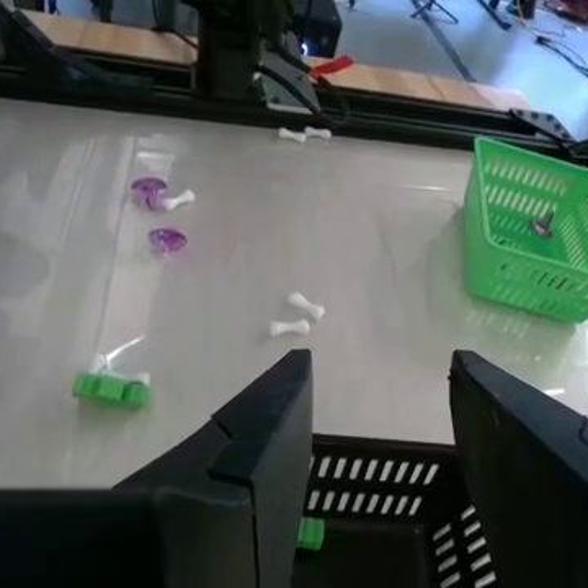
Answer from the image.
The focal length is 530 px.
The black basket @ (387, 497) is the target. Does the green basket @ (559, 275) need to go farther from the camera or closer to it to reach it? Answer with one word.

closer

fingertips to the right of the white bone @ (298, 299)? Reply YES or NO.

YES

From the camera's view, to reach the white bone, which way must the green basket @ (559, 275) travel horizontally?

left

To place the black basket @ (387, 497) at the white bone, which direction across the image would it travel, left or right?

left

As seen in the frame, should the white bone be carried up or down to reach the black basket @ (387, 497)?

down

